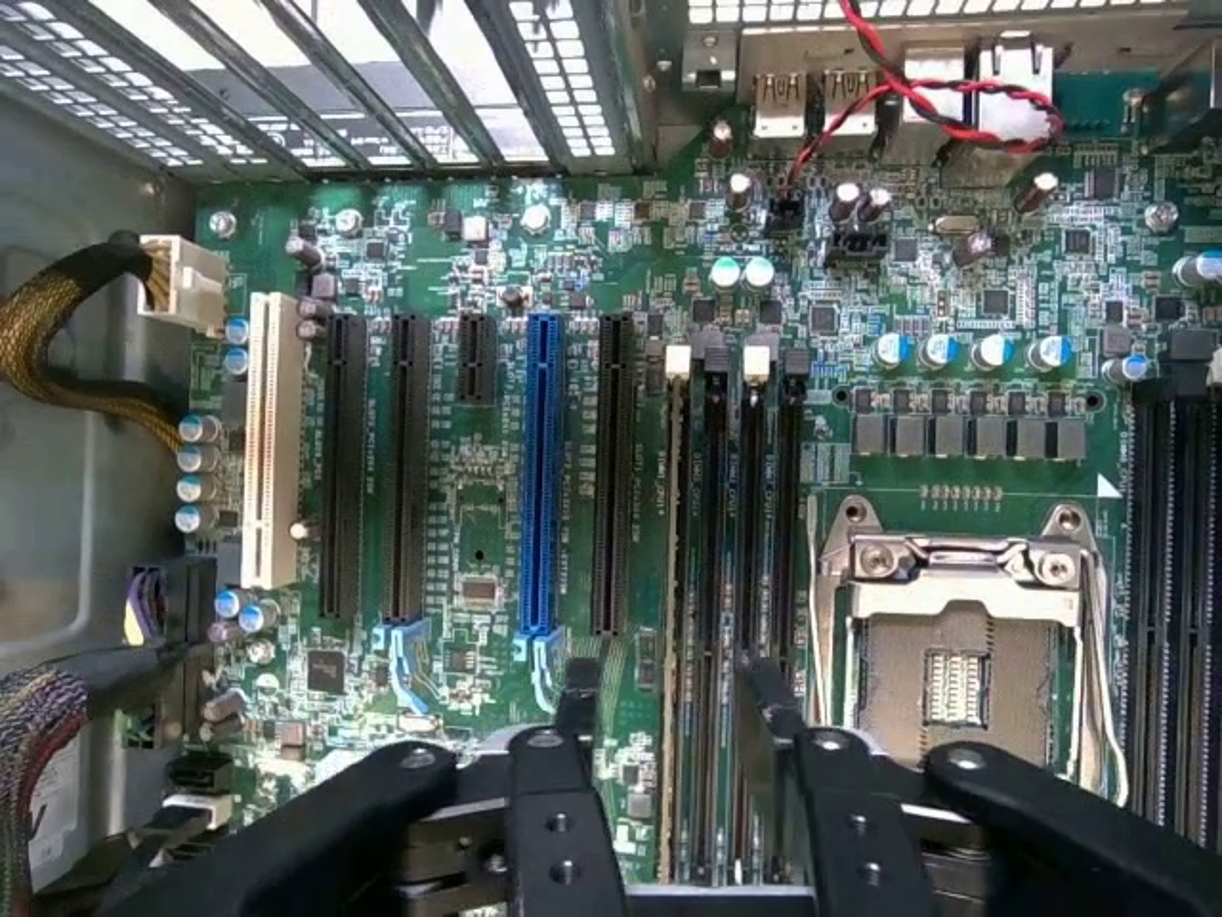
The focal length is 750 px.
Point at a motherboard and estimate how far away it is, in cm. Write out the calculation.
Position in the image: (690, 419)
Opposite edges: (206, 555), (1172, 450)
Span in pixels = sqrt((1172 - 206)^2 + (555 - 450)^2) = 972 px
Actual span ≈ 27.7 cm
Depth = focal length * actual span / span in pixels = 750 * 27.7 / 972 = 21.4 cm
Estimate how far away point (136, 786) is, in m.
0.22
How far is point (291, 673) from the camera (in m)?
0.23
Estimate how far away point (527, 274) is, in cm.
22.1
